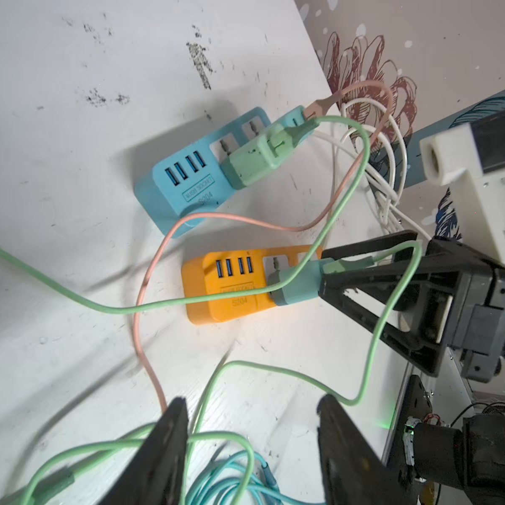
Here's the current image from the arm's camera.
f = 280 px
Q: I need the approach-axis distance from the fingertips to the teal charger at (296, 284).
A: 12.2 cm forward.
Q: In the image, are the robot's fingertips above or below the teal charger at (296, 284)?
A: In the image, the robot's fingertips are below the teal charger at (296, 284).
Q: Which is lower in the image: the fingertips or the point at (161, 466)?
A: In the image, the point at (161, 466) appears lower than the fingertips.
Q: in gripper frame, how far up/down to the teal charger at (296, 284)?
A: The gripper should go 3.5 cm down.
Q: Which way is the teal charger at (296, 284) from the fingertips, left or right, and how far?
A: Looks like 3.4 cm right.
